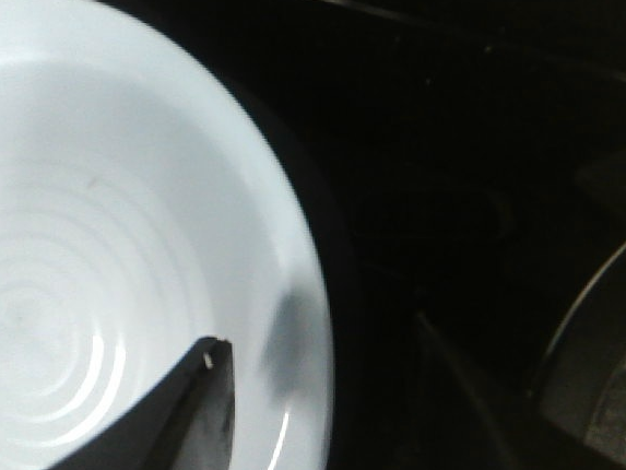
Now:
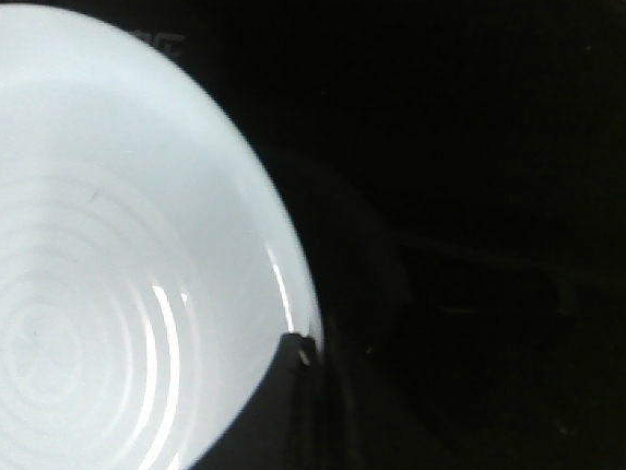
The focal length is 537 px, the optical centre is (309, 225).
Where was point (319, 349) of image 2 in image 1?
on the gripper
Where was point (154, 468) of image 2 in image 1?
out of view
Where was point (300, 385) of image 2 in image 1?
on the gripper
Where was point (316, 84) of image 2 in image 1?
out of view
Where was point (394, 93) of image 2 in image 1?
out of view
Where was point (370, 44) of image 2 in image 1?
out of view
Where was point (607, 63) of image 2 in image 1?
out of view
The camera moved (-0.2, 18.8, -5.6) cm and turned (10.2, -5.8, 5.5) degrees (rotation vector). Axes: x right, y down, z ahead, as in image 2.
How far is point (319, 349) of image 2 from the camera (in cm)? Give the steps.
Same point in image 1: it moves with the camera, so can't triangulate
Estimated depth: about 10.3 cm
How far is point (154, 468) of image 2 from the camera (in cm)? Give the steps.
Same point in image 1: out of view, so can't triangulate
Estimated depth: about 13.9 cm
